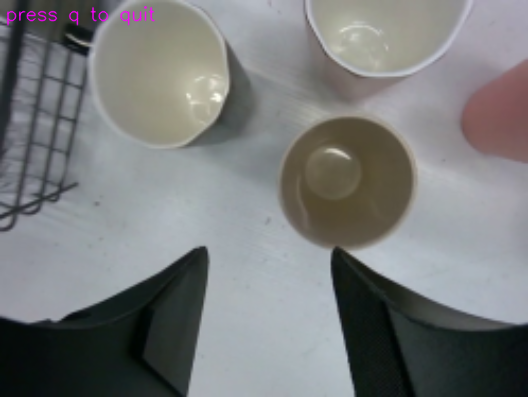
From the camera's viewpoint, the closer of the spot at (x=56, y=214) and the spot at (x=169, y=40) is the spot at (x=169, y=40).
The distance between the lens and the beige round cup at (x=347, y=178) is 28 centimeters.
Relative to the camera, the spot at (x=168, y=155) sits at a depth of 30 centimeters.
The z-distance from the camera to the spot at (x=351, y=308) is 11 centimeters.
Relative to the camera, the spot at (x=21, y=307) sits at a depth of 35 centimeters.
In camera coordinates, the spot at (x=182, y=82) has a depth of 28 centimeters.
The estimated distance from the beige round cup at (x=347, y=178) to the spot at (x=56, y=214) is 29 centimeters.
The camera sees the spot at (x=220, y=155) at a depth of 29 centimeters.
